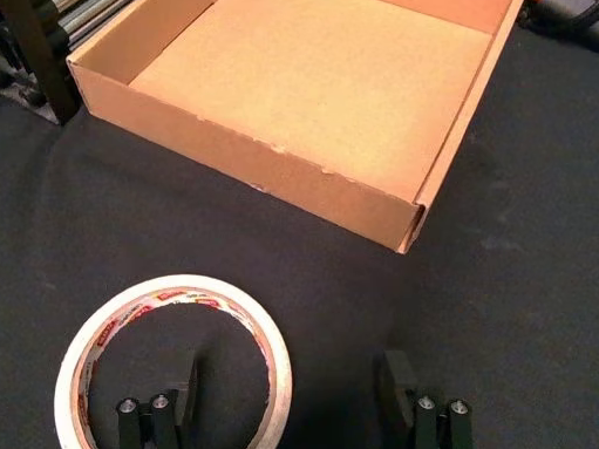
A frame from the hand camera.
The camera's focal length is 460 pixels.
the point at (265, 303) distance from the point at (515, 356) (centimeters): 10.8
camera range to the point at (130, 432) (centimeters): 14.3
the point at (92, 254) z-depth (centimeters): 21.5
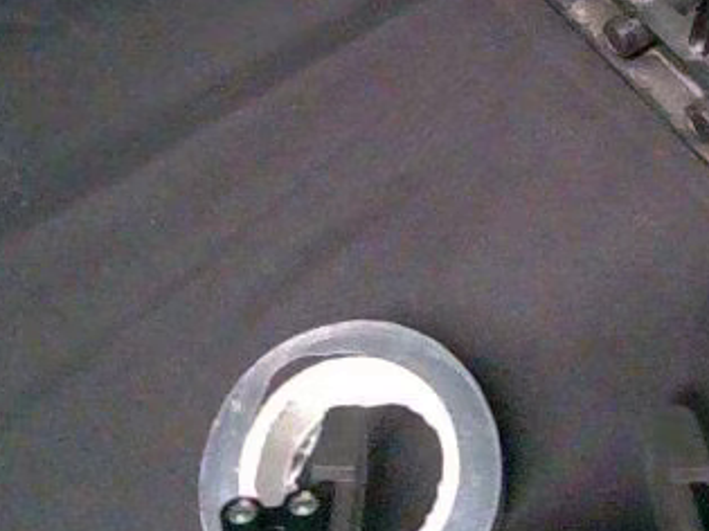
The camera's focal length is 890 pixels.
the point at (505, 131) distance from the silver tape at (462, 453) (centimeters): 8.7
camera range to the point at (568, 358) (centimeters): 19.8
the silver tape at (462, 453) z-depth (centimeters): 17.6
